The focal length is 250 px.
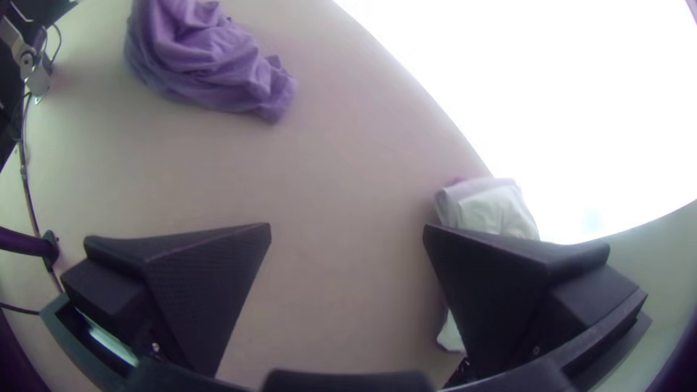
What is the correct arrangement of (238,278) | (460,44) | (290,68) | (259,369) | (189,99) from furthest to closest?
1. (460,44)
2. (290,68)
3. (189,99)
4. (259,369)
5. (238,278)

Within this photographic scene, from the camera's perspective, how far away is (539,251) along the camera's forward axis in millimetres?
47

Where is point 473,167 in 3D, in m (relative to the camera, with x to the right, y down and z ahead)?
(0.260, 0.002, 0.477)

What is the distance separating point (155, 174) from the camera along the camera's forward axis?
252 mm

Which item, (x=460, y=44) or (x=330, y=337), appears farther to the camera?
(x=460, y=44)

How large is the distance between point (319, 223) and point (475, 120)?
47.0 cm

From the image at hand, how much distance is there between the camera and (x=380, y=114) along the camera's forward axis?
42.2 centimetres

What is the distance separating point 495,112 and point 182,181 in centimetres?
73.0

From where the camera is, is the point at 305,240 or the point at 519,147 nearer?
the point at 305,240

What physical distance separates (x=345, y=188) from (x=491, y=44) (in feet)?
1.747

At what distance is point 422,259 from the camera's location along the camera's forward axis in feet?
1.175

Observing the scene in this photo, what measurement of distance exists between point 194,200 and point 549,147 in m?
0.799

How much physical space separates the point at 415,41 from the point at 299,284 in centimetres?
63.3

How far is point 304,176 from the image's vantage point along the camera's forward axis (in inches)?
13.13

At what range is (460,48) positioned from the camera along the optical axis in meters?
0.574

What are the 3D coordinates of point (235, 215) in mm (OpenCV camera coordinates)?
(-139, 61, 280)

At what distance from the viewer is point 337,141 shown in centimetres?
37.2

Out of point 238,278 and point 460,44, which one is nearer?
point 238,278

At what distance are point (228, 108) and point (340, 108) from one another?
176mm

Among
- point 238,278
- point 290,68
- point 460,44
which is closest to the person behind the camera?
point 238,278

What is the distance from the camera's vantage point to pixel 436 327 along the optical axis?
324mm

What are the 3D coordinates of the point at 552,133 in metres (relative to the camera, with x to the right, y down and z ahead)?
(0.547, -0.090, 0.504)

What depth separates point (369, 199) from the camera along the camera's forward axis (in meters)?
0.359
